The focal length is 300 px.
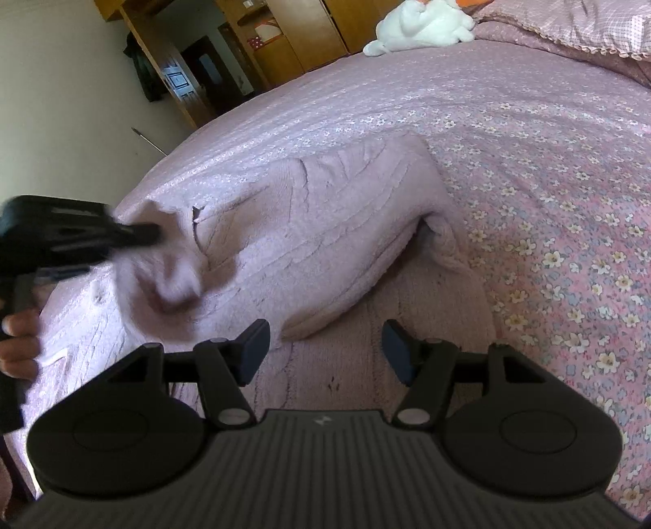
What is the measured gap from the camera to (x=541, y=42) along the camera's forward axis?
0.38m

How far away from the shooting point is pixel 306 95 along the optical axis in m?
0.75

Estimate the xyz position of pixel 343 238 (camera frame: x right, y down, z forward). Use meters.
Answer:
(0.014, -0.012, 0.216)

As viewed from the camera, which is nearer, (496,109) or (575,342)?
(575,342)

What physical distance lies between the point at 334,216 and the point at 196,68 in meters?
3.77

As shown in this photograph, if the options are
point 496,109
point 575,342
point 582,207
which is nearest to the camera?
point 575,342

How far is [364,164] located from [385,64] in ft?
1.97

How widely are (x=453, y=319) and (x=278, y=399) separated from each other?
103mm

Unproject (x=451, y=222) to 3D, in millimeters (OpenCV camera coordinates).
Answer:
(78, -20, 172)

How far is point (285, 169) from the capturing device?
38.0 cm

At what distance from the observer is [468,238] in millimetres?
176

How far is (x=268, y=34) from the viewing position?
7.143ft

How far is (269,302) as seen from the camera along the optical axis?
0.645 ft

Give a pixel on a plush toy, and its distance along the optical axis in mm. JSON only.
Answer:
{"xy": [423, 24], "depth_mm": 653}

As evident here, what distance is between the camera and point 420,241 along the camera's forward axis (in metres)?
0.18

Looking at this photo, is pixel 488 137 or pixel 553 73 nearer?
pixel 488 137

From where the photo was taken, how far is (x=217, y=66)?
291.0 centimetres

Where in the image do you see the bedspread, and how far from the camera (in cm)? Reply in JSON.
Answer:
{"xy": [549, 162], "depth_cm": 18.7}

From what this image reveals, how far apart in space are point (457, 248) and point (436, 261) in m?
0.01
